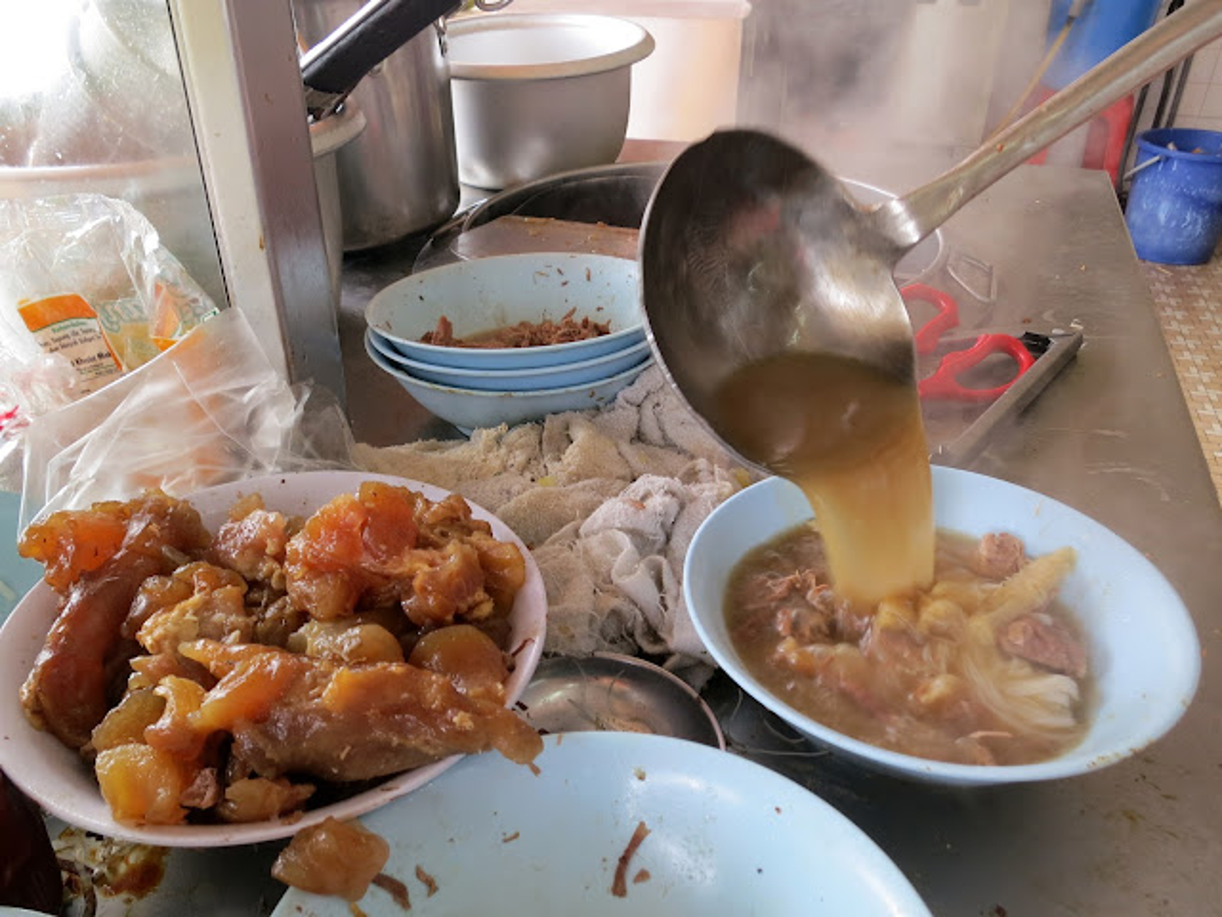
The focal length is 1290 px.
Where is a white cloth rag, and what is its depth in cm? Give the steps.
Location: (594, 511)
Opposite edges: (358, 446), (709, 656)
Size in pixels = √((709 - 358)² + (656 - 446)²) = 409 px
Real size ≈ 20.8 cm
Distance from the camera = focal length × real size / size in pixels = 1290 × 20.8 / 409 = 65.6 cm
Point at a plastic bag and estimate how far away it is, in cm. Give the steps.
Location: (182, 428)
Opposite edges: (25, 463), (331, 394)
Size in pixels = √((331 - 25)² + (463 - 394)²) = 314 px
Real size ≈ 15.4 cm
Distance from the camera = focal length × real size / size in pixels = 1290 × 15.4 / 314 = 63.3 cm
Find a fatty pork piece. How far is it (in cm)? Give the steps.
Location: (348, 713)
Opposite edges: (203, 698), (539, 740)
Size in pixels = √((539 - 203)² + (740 - 698)²) = 339 px
Real size ≈ 12.5 cm
Distance from the camera = focal length × real size / size in pixels = 1290 × 12.5 / 339 = 47.6 cm
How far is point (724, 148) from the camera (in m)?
0.60
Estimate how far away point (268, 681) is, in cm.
47.9
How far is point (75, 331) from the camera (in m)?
0.64
